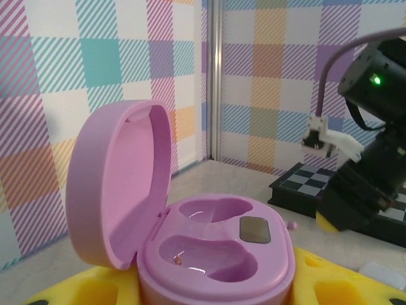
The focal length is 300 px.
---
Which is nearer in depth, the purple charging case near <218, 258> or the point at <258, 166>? the purple charging case near <218, 258>
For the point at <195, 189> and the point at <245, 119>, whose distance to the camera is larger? the point at <245, 119>
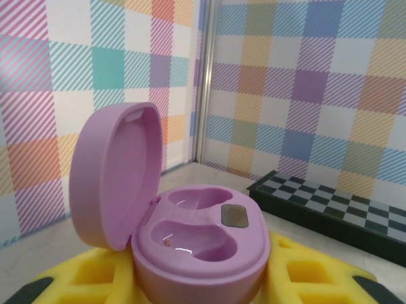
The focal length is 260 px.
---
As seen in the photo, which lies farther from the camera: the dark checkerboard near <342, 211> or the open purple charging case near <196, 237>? the dark checkerboard
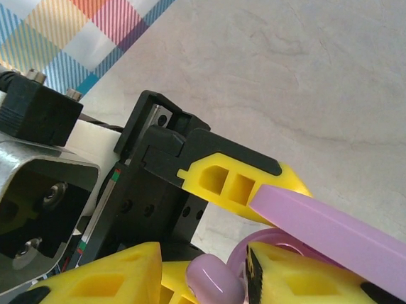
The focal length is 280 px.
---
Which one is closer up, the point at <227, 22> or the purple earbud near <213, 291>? the purple earbud near <213, 291>
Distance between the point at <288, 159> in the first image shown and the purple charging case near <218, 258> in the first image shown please 0.817 m
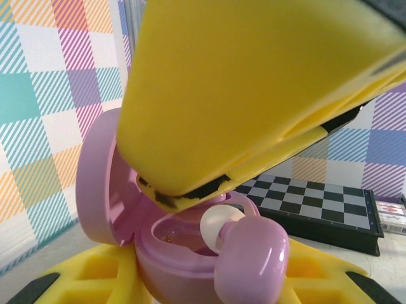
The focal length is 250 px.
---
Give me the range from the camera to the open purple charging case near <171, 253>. 0.061 m
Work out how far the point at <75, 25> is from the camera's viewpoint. 0.576 m
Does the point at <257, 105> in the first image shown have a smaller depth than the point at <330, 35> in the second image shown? no
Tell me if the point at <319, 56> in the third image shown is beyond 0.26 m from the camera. yes
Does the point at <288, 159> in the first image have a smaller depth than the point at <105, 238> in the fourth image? no
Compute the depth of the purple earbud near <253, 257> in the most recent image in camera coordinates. 0.045 m
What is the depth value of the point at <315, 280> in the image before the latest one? 0.069 m
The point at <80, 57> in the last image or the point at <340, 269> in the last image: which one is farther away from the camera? the point at <80, 57> in the last image
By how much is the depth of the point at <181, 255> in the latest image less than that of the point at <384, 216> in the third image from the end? 0.516 m
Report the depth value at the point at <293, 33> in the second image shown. 0.734 m
